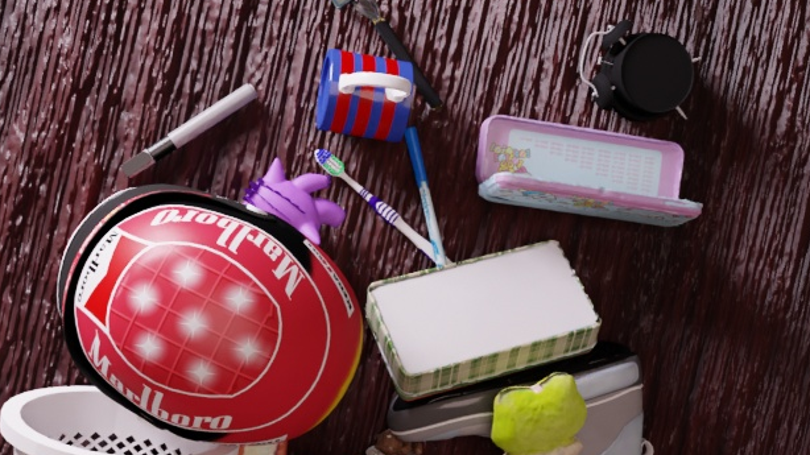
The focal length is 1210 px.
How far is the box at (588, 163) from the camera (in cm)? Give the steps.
Opposite edges: (476, 171), (701, 206)
Physical size across the line of sight ≈ 22.1 cm
Size in pixels = sqrt((701 - 476)^2 + (206 - 171)^2) = 228 px
Distance = focal length * physical size / size in pixels = 1210 * 22.1 / 228 = 117.3 cm
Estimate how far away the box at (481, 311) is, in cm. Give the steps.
Opposite edges: (377, 347), (586, 292)
Physical size across the line of sight ≈ 20.5 cm
Size in pixels = sqrt((586 - 377)^2 + (347 - 292)^2) = 216 px
Distance = focal length * physical size / size in pixels = 1210 * 20.5 / 216 = 114.8 cm
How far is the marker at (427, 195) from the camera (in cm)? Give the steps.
Opposite edges: (409, 126), (441, 267)
Physical size across the line of sight ≈ 13.9 cm
Size in pixels = sqrt((441 - 409)^2 + (267 - 126)^2) = 145 px
Distance = focal length * physical size / size in pixels = 1210 * 13.9 / 145 = 116.0 cm
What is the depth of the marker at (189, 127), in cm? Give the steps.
Opposite edges: (122, 174), (255, 88)
Physical size across the line of sight ≈ 14.6 cm
Size in pixels = sqrt((255 - 122)^2 + (174 - 88)^2) = 158 px
Distance = focal length * physical size / size in pixels = 1210 * 14.6 / 158 = 111.8 cm
